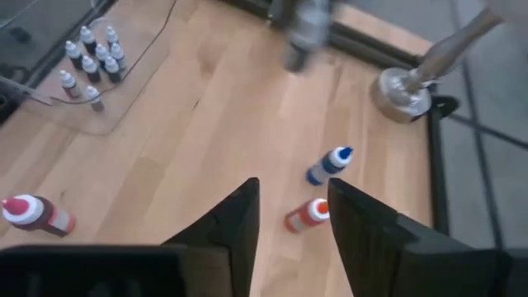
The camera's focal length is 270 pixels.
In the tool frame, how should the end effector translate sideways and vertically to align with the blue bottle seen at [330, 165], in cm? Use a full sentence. Move the gripper 9 centimeters to the right and 11 centimeters down.
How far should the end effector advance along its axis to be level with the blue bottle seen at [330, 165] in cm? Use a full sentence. Only counting the approach direction, the blue bottle seen at [330, 165] is forward of the fingertip plane by 27 centimeters.
